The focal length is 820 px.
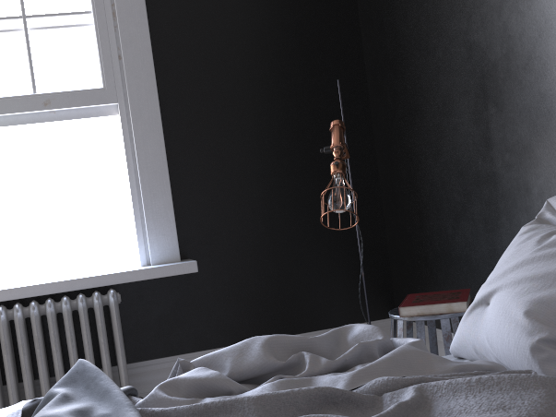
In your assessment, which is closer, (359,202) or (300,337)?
(300,337)

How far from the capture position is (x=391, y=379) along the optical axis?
1992 mm

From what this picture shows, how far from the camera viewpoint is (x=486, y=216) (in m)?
4.10

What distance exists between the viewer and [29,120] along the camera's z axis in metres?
4.82

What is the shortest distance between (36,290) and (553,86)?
2.93 m

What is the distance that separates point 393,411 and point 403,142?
334 centimetres

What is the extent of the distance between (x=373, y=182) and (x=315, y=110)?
2.00 feet

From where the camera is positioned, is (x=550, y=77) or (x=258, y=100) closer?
(x=550, y=77)

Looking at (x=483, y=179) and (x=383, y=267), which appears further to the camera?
(x=383, y=267)

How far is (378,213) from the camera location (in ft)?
17.8

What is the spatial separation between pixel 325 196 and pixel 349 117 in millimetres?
540

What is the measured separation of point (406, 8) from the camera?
4.70 m

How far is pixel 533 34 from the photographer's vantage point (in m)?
3.51

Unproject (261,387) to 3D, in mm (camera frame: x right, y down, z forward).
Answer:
(-44, 472, 2147)

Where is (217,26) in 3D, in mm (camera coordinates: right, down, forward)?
(-382, -1142, 5171)

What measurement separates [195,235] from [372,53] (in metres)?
1.62

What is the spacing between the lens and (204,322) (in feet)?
16.8

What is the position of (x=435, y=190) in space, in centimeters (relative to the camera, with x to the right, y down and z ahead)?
(89, -10, 462)

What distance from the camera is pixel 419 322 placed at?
10.8ft

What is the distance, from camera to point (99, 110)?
4924mm

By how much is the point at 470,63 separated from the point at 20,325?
109 inches

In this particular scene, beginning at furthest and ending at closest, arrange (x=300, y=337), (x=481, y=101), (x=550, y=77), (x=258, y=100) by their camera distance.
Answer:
(x=258, y=100)
(x=481, y=101)
(x=550, y=77)
(x=300, y=337)

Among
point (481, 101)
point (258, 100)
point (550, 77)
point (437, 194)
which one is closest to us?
point (550, 77)
